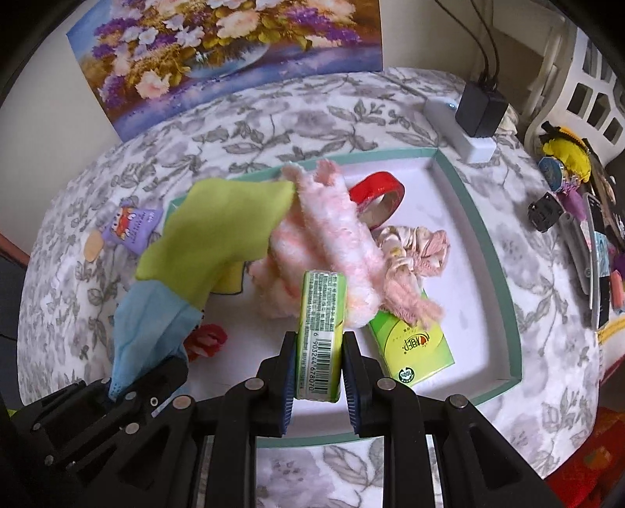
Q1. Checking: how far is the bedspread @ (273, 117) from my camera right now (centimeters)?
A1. Approximately 28.7 centimeters.

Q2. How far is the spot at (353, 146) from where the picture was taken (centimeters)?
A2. Approximately 25.0 centimeters.

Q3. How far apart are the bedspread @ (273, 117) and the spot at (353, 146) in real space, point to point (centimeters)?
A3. Approximately 13.5 centimeters.

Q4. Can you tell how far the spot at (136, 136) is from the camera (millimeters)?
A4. Approximately 363 millimeters.

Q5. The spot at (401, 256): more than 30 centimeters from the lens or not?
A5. No.

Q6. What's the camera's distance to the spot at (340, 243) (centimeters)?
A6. Approximately 14.6 centimeters.

